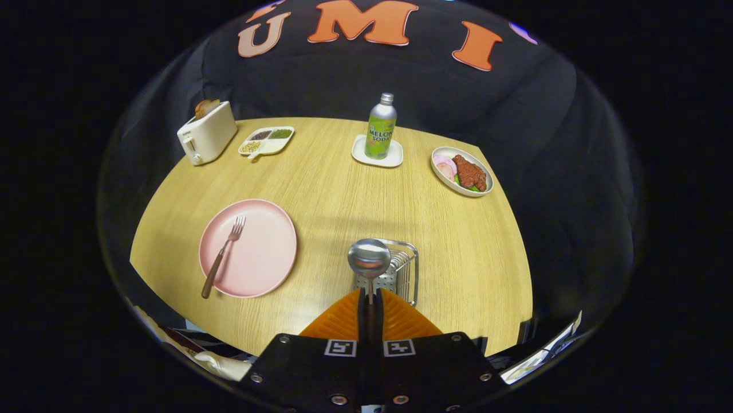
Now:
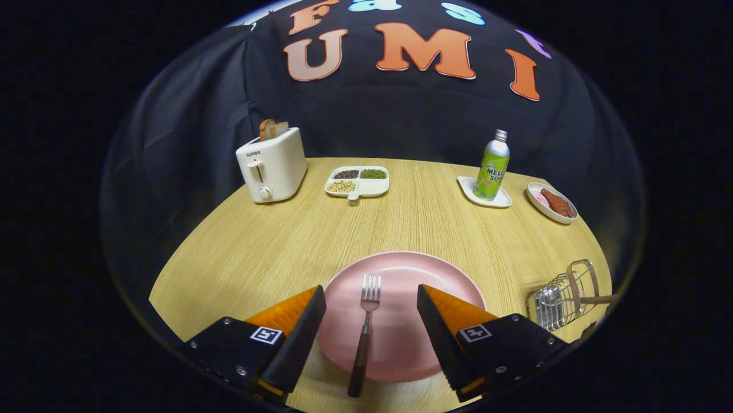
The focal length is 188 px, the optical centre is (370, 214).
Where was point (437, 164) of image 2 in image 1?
[351, 122]
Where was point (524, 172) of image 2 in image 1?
[457, 137]
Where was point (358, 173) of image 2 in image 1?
[269, 134]
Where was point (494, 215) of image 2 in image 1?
[371, 174]
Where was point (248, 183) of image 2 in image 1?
[187, 152]
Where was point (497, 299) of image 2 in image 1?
[327, 250]
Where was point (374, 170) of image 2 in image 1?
[284, 130]
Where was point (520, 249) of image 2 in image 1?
[380, 209]
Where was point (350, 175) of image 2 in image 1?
[263, 136]
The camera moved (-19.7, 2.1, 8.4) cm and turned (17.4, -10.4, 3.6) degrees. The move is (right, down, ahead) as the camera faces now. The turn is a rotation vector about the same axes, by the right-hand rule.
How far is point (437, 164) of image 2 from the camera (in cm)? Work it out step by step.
In image 1: (351, 122)
Lens distortion: too large to triangulate
Depth ~ 59.1 cm
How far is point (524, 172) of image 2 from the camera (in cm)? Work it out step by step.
In image 1: (457, 137)
Lens distortion: too large to triangulate
Depth ~ 59.4 cm
